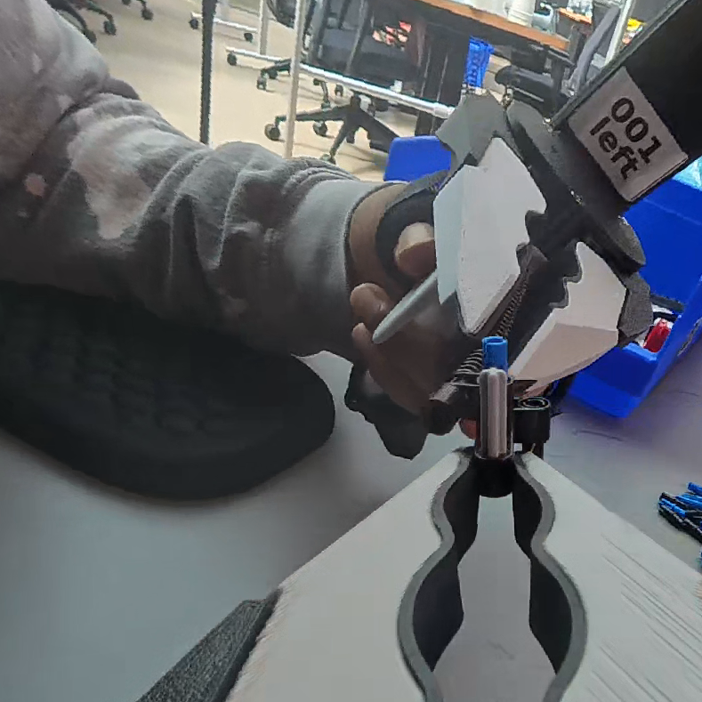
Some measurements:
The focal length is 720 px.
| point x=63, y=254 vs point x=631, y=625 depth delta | 29.4 centimeters |
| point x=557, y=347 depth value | 17.9 centimeters |
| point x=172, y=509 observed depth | 29.8 centimeters |
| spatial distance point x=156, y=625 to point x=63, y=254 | 19.1 centimeters |
